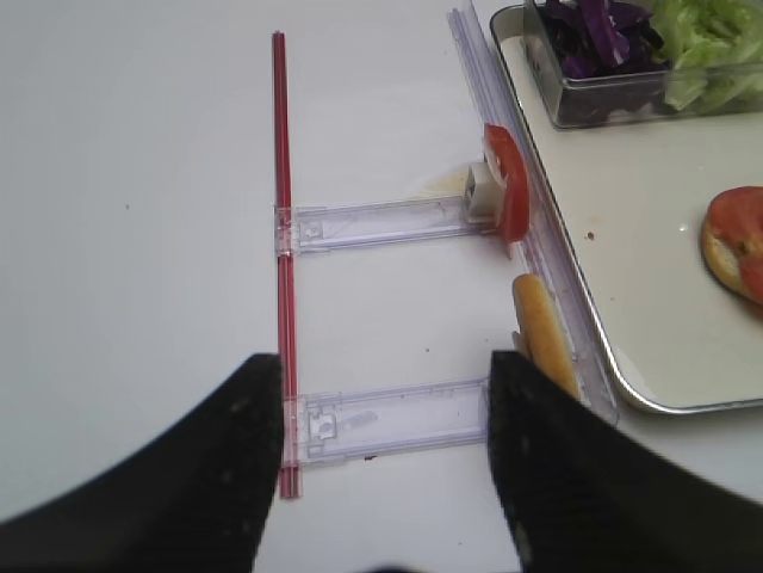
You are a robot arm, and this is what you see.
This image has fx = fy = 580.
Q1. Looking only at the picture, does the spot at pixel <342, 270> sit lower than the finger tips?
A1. No.

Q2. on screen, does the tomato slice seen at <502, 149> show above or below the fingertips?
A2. Above.

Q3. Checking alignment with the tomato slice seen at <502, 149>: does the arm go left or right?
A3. Right.

